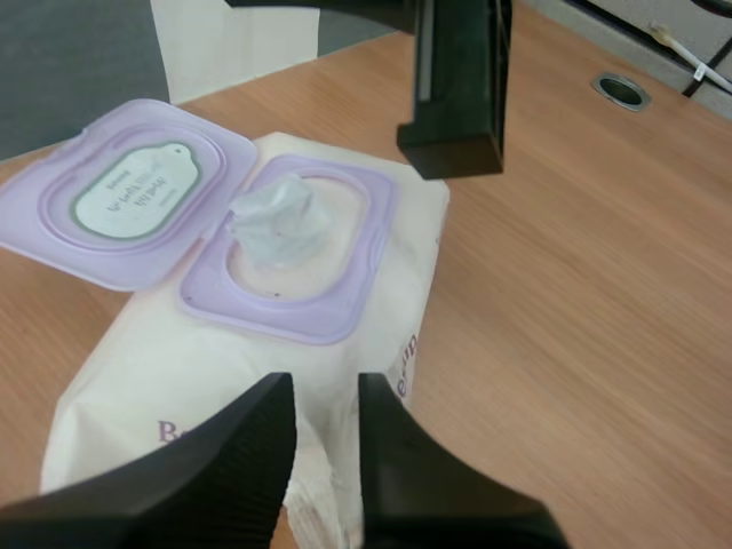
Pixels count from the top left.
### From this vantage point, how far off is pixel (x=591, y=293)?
316 millimetres

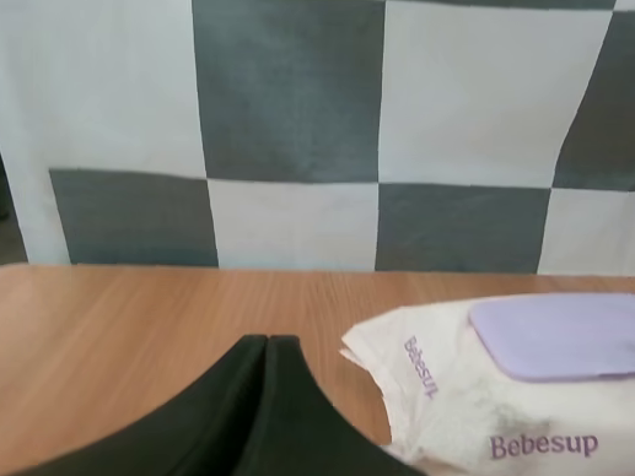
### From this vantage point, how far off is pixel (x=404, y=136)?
404 millimetres

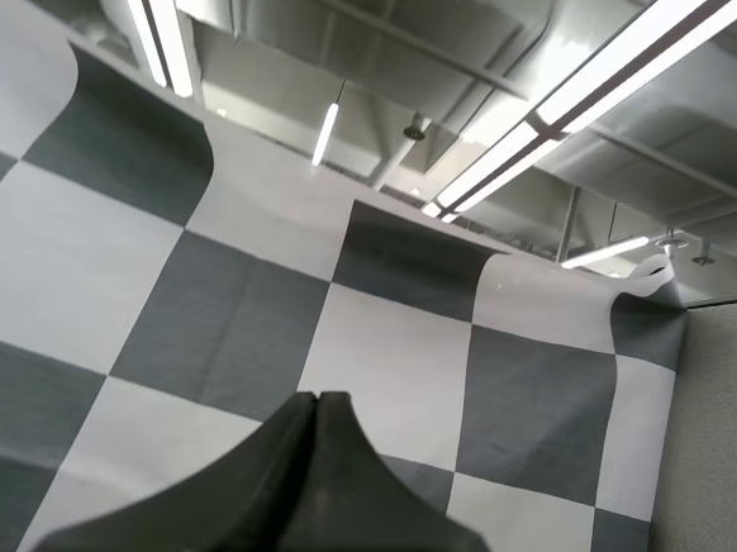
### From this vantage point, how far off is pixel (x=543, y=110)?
1917 millimetres

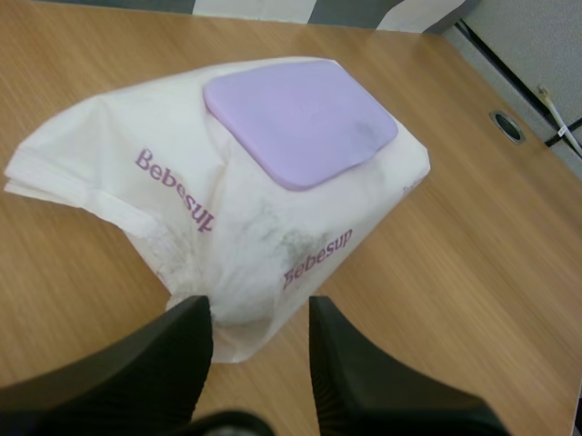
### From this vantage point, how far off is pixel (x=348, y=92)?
197 millimetres

